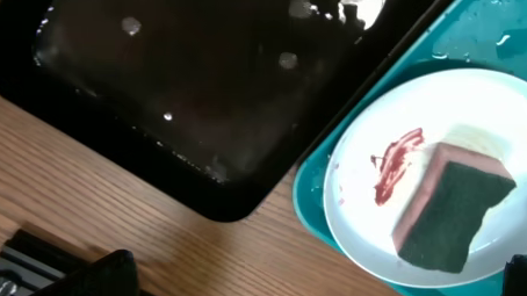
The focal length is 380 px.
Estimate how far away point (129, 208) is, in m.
0.303
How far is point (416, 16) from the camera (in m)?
0.246
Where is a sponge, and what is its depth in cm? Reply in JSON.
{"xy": [467, 183], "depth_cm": 26.5}
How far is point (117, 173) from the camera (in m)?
0.290
